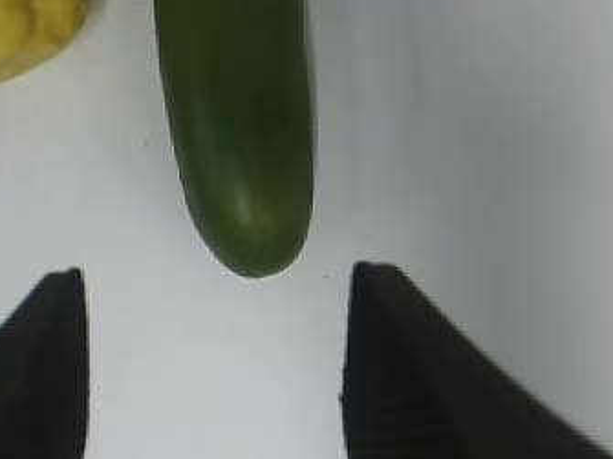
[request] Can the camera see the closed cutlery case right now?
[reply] nope
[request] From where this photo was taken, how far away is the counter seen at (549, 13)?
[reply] 30cm
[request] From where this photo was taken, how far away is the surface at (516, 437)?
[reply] 8cm
